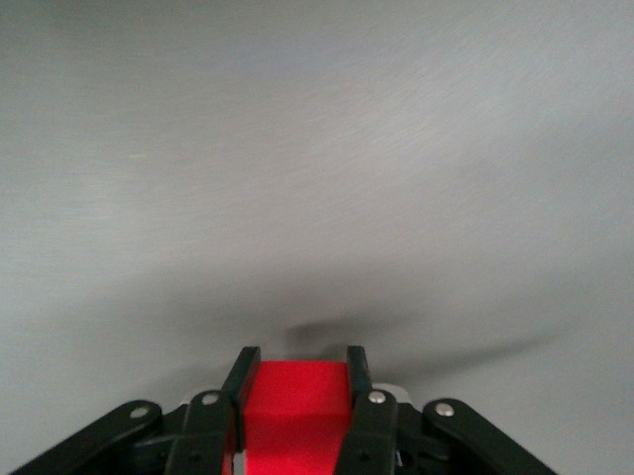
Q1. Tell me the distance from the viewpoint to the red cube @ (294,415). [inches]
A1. approximately 4.7 inches

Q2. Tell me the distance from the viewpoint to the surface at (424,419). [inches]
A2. approximately 4.4 inches

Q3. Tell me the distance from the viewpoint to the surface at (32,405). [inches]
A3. approximately 7.2 inches

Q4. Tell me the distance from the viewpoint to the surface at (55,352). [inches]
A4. approximately 7.1 inches

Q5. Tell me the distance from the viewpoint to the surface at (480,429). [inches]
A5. approximately 3.9 inches

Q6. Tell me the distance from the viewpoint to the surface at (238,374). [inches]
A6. approximately 5.3 inches

